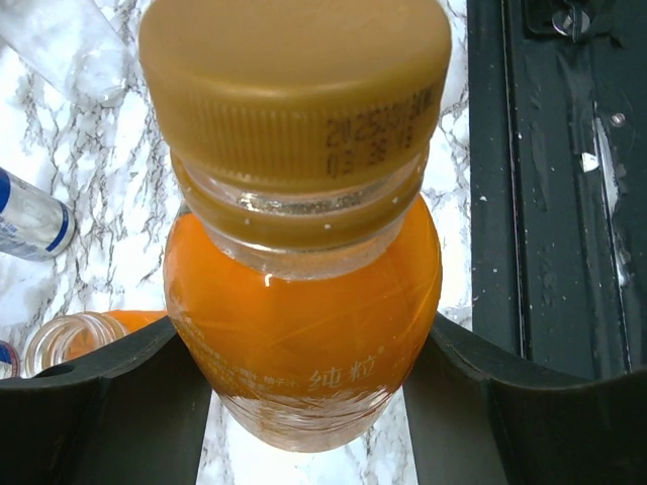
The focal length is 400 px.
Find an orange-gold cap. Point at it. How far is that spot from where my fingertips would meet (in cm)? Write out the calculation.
Where the fingertips would meet: pixel (309, 297), depth ≈ 14.9 cm
Orange-gold cap: pixel (284, 96), depth ≈ 3.9 cm
Ahead = object depth - fingertip depth = 3.9 - 14.9 = -11.0 cm
Right of the fingertips ≈ 0.2 cm
Down from the fingertips ≈ -3.4 cm
Total distance = sqrt(ahead^2 + right^2 + down^2) = sqrt((-11.0)^2 + 0.2^2 + (-3.4)^2) = 11.5 cm
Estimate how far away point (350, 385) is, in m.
0.076
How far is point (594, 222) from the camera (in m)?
0.290
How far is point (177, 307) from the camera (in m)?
0.077
